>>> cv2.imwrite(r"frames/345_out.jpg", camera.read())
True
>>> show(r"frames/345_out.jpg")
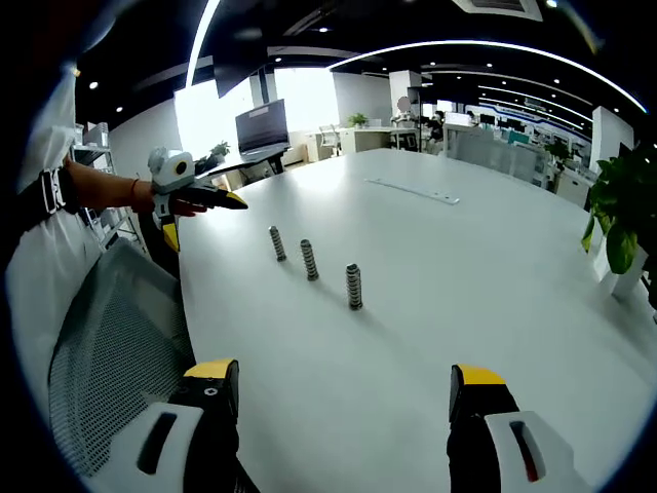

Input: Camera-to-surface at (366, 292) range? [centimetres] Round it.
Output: The camera's distance to the surface at (366, 292) comes out to 27 cm.
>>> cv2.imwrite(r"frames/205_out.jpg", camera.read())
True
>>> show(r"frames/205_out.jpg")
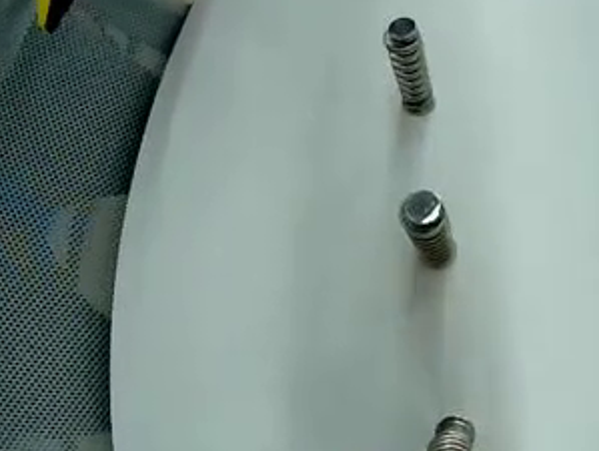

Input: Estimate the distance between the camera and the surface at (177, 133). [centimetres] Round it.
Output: In camera coordinates, the surface at (177, 133) has a depth of 26 cm.
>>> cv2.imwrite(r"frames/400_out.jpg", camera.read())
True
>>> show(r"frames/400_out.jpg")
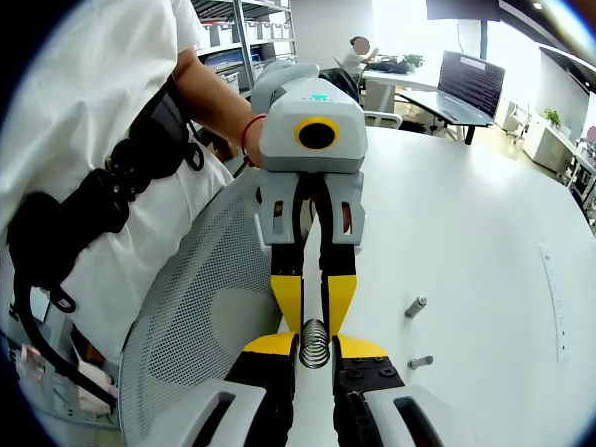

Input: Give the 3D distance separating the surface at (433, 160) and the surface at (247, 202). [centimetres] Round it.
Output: The distance from the surface at (433, 160) to the surface at (247, 202) is 51 cm.
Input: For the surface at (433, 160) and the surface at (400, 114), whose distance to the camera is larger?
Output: Of the surface at (433, 160) and the surface at (400, 114), the one sitting further away is the surface at (400, 114).
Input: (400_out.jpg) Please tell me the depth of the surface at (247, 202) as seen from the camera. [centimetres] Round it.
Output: The distance from the camera to the surface at (247, 202) is 31 cm.
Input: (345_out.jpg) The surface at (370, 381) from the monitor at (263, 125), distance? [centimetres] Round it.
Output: The surface at (370, 381) and the monitor at (263, 125) sit about 111 cm from each other.
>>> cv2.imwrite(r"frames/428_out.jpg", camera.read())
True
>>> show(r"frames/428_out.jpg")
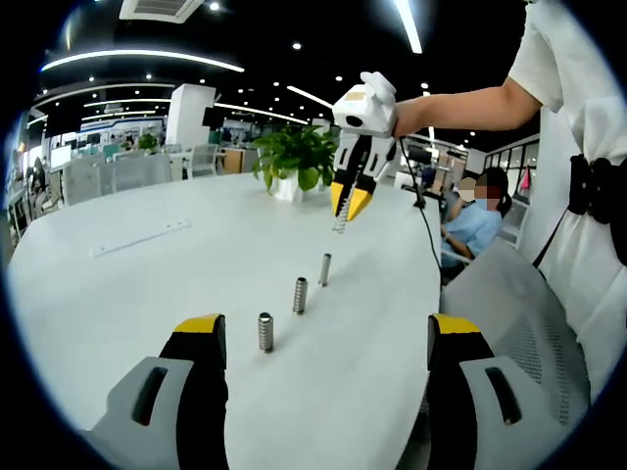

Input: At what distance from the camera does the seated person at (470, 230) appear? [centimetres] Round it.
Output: Along the camera's viewing axis, the seated person at (470, 230) is 97 cm out.
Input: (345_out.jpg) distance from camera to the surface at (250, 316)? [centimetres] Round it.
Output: The camera is separated from the surface at (250, 316) by 25 cm.
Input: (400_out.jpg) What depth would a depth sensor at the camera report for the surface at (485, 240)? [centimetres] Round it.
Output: The camera sees the surface at (485, 240) at a depth of 30 cm.
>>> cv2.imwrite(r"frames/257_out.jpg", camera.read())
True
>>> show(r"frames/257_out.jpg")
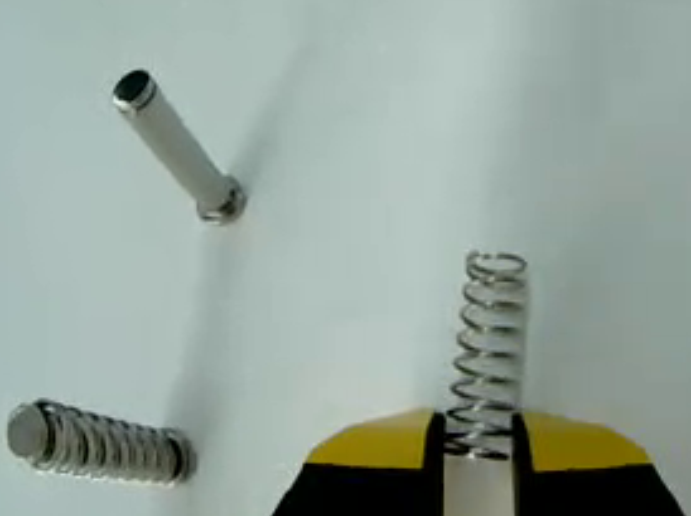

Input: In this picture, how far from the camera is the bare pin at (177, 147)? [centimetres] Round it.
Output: From the lens, the bare pin at (177, 147) is about 14 cm away.
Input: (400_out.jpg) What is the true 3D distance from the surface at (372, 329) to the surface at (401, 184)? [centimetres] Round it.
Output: The Euclidean distance from the surface at (372, 329) to the surface at (401, 184) measures 33 cm.
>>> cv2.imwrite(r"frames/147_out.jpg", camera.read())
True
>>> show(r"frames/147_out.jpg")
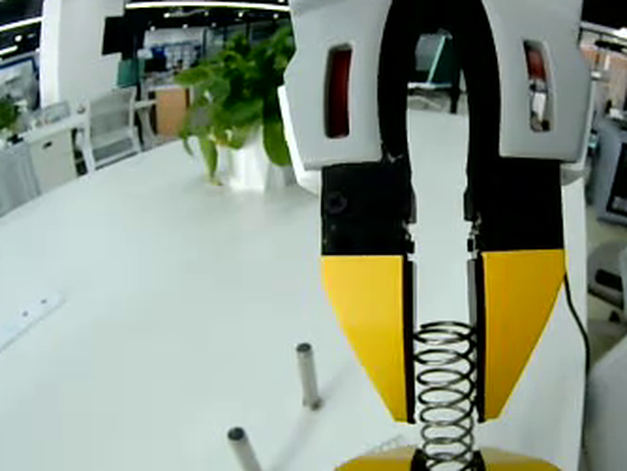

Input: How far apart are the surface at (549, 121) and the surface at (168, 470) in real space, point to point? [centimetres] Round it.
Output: The vector from the surface at (549, 121) to the surface at (168, 470) has a length of 30 cm.
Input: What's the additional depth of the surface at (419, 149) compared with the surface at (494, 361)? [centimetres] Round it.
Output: Seen from the camera, the surface at (419, 149) lies further off than the surface at (494, 361) by about 93 cm.
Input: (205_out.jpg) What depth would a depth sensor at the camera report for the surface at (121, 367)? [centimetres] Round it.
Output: In camera coordinates, the surface at (121, 367) has a depth of 23 cm.
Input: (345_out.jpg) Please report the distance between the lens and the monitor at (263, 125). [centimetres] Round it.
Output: The z-distance from the camera to the monitor at (263, 125) is 86 cm.
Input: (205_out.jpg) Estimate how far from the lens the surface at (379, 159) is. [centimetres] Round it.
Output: The camera sees the surface at (379, 159) at a depth of 20 cm.
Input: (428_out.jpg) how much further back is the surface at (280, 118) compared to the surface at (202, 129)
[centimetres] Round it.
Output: The extra depth of the surface at (280, 118) over the surface at (202, 129) is 128 cm.
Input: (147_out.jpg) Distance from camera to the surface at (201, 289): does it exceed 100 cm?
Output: No
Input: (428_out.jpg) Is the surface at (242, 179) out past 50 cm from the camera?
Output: Yes
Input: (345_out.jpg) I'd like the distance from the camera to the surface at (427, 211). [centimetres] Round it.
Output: The camera's distance to the surface at (427, 211) comes out to 43 cm.
